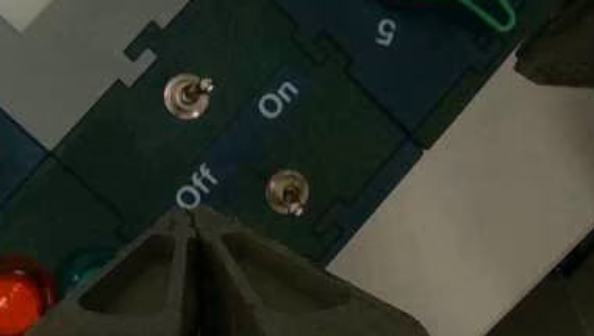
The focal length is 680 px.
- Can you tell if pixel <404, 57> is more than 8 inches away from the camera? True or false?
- true
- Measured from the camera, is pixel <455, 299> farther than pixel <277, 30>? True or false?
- true
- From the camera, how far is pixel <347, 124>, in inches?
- approximately 10.7 inches
